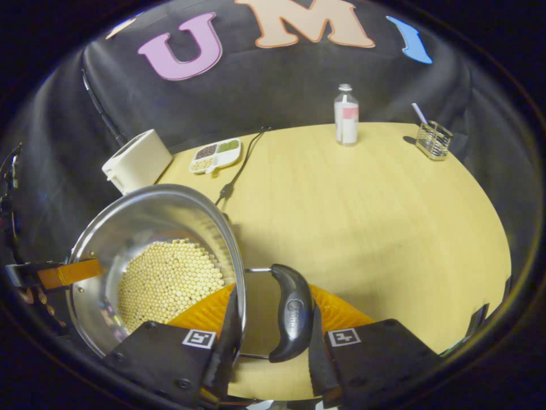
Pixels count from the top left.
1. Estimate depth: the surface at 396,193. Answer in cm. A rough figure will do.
32 cm
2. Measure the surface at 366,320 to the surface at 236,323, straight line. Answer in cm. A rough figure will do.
8 cm
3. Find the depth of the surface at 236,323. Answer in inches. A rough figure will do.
3 in
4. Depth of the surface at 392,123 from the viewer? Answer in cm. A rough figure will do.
52 cm
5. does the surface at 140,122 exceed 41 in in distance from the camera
no
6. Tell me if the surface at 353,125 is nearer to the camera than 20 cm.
no
